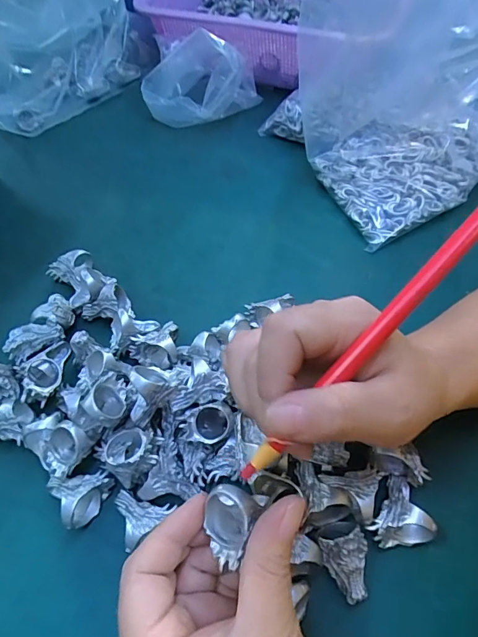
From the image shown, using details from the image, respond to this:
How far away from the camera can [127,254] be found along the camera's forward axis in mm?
378

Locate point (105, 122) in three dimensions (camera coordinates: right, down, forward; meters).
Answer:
(-0.161, -0.237, 0.496)

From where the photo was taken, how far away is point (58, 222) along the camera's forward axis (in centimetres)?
40.1

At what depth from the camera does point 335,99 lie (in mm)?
419

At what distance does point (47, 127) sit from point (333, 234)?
1.203 feet

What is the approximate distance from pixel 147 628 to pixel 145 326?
20.4cm

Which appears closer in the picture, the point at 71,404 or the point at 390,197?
the point at 71,404

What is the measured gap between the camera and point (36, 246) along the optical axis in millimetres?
384

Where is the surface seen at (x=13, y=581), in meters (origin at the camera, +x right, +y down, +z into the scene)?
(-0.130, 0.151, 0.236)

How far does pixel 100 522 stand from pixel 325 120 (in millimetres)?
408

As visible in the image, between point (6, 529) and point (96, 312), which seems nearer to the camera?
point (6, 529)

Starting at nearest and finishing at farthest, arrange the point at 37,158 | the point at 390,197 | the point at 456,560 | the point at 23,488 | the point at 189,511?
the point at 189,511 → the point at 456,560 → the point at 23,488 → the point at 390,197 → the point at 37,158

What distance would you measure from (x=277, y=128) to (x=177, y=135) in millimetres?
115

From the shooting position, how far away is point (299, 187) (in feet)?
1.349

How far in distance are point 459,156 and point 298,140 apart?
158mm

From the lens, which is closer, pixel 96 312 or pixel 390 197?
pixel 96 312

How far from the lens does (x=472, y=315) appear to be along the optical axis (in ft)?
0.801

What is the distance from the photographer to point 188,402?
0.835ft

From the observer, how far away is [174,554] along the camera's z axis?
175mm

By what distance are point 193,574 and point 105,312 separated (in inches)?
7.81

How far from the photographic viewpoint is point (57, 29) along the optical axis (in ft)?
1.575

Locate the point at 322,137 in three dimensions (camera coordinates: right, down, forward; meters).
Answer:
(0.086, -0.186, 0.420)

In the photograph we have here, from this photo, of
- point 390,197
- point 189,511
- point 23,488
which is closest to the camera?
point 189,511
